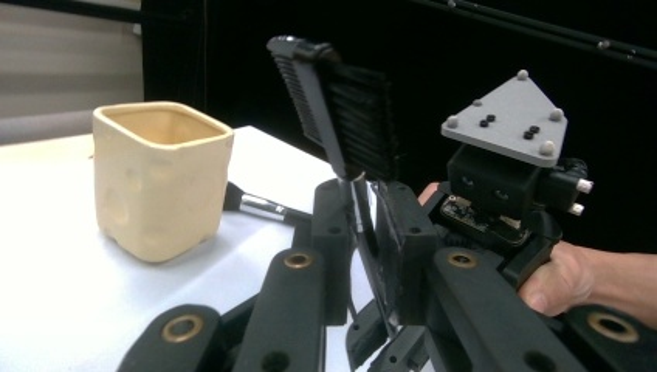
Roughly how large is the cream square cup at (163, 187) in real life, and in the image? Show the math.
Real span ≈ 13.5 cm
Opposite edges: (163, 103), (163, 261)
Span in pixels = 261 - 103 = 158 px
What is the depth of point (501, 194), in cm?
16.6
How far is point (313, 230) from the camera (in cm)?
8.0
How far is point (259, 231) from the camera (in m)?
0.354
